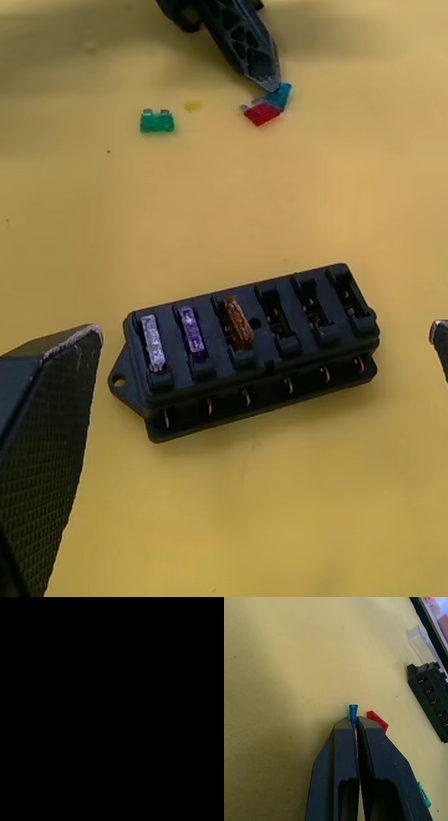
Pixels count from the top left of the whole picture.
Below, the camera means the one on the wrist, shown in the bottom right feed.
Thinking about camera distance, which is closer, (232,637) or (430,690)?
(232,637)

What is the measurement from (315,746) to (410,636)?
0.959 ft

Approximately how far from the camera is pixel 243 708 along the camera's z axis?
0.230 ft

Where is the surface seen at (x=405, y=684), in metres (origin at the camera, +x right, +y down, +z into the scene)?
(0.080, -0.028, 0.210)

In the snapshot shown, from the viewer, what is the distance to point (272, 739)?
0.073 metres

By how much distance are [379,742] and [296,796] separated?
3.7cm

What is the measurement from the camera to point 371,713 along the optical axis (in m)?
0.120

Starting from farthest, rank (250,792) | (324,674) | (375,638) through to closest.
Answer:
1. (375,638)
2. (324,674)
3. (250,792)

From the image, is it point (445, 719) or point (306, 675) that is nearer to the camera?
point (306, 675)

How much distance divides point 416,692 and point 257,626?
0.581ft

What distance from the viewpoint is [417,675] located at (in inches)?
7.95

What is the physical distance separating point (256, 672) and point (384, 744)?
0.201 ft

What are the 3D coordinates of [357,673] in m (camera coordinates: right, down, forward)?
(0.016, -0.027, 0.140)

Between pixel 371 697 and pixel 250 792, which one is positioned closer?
pixel 250 792

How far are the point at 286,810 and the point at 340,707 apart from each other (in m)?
0.061

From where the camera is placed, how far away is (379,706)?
0.466ft

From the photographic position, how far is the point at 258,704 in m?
0.075

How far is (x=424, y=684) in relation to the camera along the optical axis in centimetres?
20.2

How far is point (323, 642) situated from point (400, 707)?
0.306 ft

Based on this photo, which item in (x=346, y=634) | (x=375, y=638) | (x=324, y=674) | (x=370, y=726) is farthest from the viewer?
(x=375, y=638)

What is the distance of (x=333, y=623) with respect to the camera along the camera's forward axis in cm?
14.6

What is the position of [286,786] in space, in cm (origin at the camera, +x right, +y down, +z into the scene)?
(-1.8, 2.9, 6.8)

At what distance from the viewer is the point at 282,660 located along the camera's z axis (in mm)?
93
